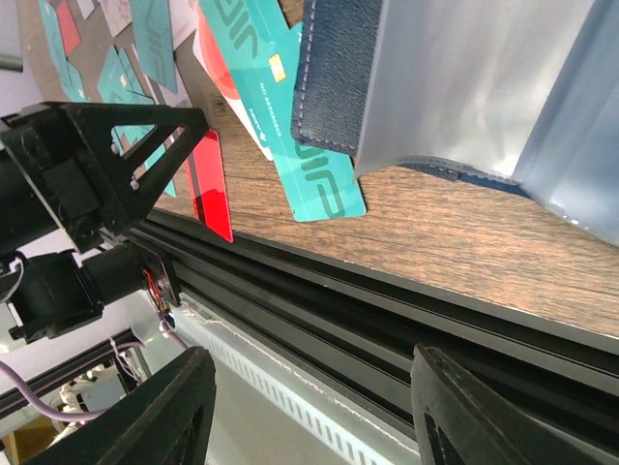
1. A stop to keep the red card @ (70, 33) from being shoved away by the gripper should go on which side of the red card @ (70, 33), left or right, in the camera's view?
Left
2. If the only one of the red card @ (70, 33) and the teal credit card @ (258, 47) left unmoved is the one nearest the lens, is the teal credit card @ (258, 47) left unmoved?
Yes
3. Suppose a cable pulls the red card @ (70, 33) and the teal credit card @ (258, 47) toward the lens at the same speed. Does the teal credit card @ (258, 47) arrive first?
Yes
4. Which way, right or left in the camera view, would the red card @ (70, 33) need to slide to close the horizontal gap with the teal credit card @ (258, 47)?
Right
